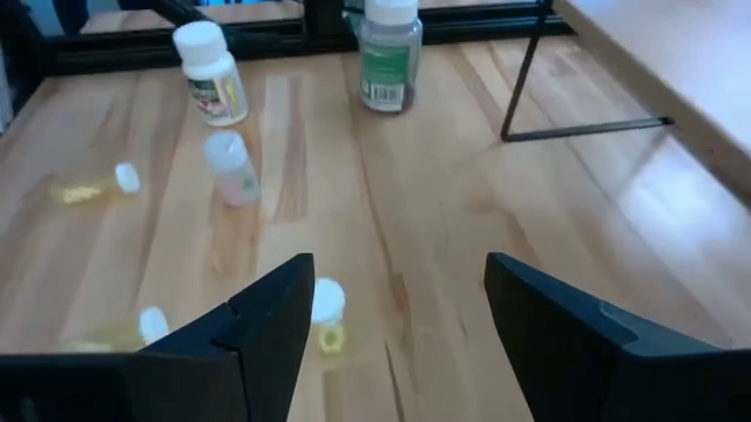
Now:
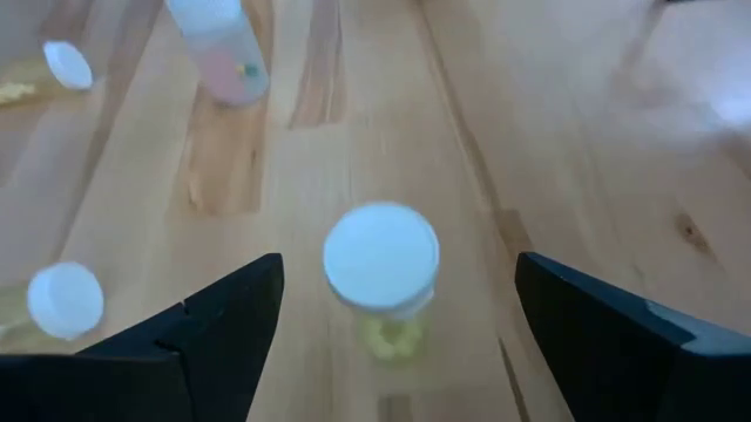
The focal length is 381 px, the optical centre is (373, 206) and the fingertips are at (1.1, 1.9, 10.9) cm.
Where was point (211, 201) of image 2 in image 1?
[227, 268]
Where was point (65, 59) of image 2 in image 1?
[126, 174]
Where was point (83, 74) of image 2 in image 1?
[135, 183]
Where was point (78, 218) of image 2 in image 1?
[144, 280]
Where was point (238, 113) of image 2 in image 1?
[241, 211]
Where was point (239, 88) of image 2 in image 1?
[242, 196]
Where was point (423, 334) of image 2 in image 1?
[346, 340]
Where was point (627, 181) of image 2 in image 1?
[461, 257]
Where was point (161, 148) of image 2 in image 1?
[192, 234]
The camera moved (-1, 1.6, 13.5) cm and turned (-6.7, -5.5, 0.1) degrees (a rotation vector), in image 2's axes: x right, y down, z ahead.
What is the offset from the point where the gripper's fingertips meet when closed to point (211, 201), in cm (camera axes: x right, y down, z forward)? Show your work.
Same point in image 1: (227, 268)
Lens distortion: small
With the camera's turn undone = (227, 268) rotated by (6.7, 5.5, -0.1) degrees = (269, 222)
Shift in x = 269 − 211 = 58 px
Pixels from centre = 269 − 373 = -104 px
Depth = (focal length × move right − pixels from centre × move ahead) / shift = (381 × (-1) − (-104) × 13.5) / 58 = (-381 − (-1404)) / 58 = 1023 / 58 = 17.6 cm
Right of the camera = (x − centre x) × depth / focal length = (211 − 373) × 17.6 / 381 = -7.5 cm
Down from the camera = (y − centre y) × depth / focal length = (201 − 206) × 17.6 / 381 = -0.2 cm
From the fingertips = (right, down, depth) − fingertips = (-7.5, -0.2, 17.6) − (1.1, 1.9, 10.9) = (-8.6, -2.1, 6.7) cm
Between the fingers? no
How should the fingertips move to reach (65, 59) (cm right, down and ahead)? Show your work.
Same point in image 1: (126, 174)
Lens distortion: small
With the camera's turn undone = (126, 174) rotated by (6.7, 5.5, -0.1) degrees = (172, 132)
Shift in x = 172 − 65 = 107 px
Pixels from centre = 172 − 373 = -201 px
Depth = (focal length × move right − pixels from centre × move ahead) / shift = (381 × (-1) − (-201) × 13.5) / 107 = (-381 − (-2713.5)) / 107 = 2332.5 / 107 = 21.8 cm
Right of the camera ≈ -17.9 cm
Down from the camera ≈ -8.6 cm
From the fingertips = (right, down, depth) − fingertips = (-17.9, -8.6, 21.8) − (1.1, 1.9, 10.9) = (-19.0, -10.5, 10.9) cm
Between the fingers? no
